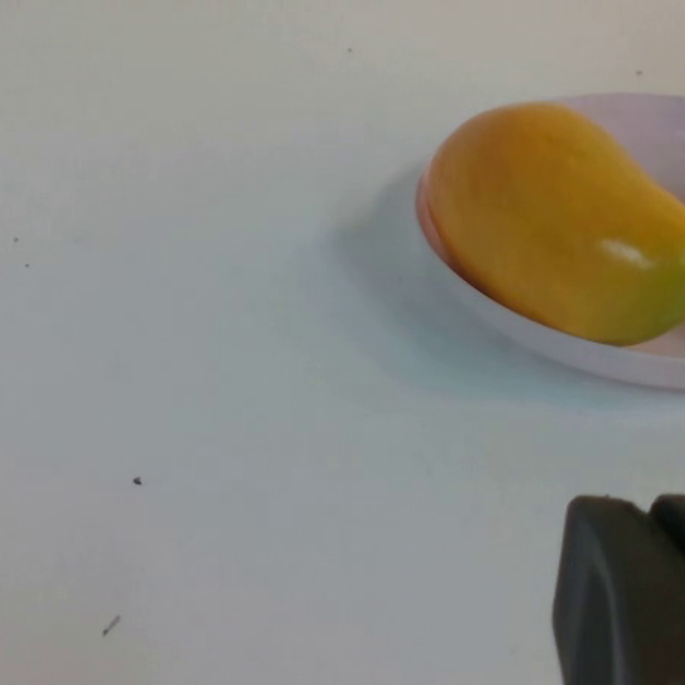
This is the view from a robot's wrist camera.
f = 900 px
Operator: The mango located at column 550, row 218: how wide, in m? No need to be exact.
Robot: My estimate is 0.06 m.
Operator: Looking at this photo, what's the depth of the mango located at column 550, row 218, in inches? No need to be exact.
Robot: Estimated at 11 in.
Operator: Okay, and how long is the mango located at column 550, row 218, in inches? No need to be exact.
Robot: close to 4 in
